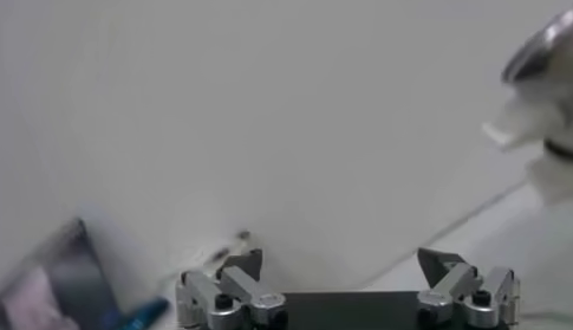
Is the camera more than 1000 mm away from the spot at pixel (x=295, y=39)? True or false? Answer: False.
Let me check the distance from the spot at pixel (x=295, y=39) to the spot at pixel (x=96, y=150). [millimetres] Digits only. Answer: 462
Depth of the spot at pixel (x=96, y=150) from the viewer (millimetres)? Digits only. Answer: 810
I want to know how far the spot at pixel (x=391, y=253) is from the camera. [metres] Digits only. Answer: 0.697
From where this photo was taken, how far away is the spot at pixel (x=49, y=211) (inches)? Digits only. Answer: 34.4
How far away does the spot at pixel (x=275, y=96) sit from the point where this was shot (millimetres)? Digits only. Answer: 689
